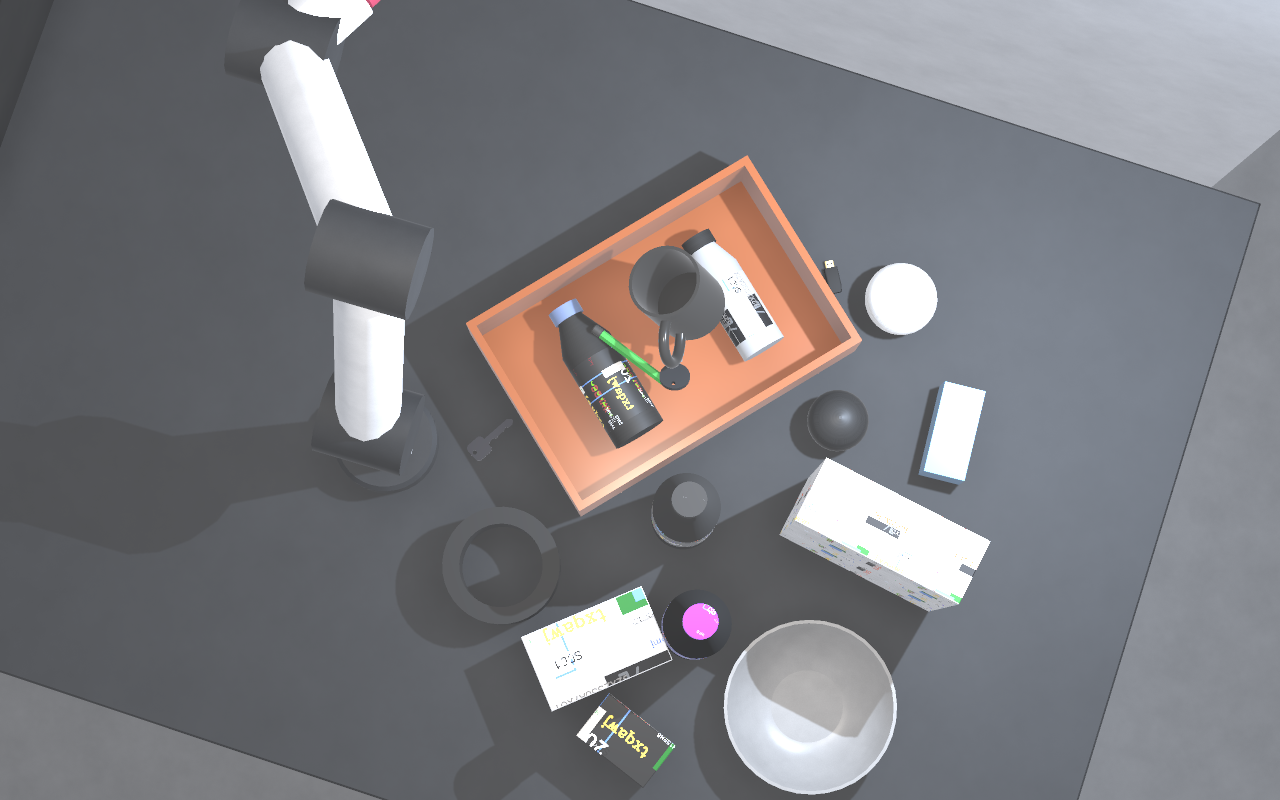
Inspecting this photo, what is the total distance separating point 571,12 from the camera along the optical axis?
240.7 centimetres

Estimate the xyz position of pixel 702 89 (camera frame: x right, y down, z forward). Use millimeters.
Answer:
(59, -295, 2400)

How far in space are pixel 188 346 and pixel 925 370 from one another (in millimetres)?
691

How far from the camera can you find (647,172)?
239.0 cm

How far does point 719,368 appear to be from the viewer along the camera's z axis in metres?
2.367

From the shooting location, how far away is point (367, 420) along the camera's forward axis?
2107mm

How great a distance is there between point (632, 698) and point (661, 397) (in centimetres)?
28.1

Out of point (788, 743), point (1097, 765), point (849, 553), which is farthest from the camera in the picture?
point (1097, 765)

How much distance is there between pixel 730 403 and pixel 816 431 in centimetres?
9.2

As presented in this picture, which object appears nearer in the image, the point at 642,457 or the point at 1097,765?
the point at 642,457

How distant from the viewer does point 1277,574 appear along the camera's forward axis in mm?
3173

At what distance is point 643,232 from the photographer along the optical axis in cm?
234.3

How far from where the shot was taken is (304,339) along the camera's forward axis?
237.1cm

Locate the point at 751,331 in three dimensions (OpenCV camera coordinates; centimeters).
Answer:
(10.3, -6.3, 232.8)

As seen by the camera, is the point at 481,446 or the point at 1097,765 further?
the point at 1097,765

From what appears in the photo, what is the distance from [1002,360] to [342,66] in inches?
26.87

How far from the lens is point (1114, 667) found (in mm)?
2341

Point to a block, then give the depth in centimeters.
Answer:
[952, 432], 232.3 centimeters
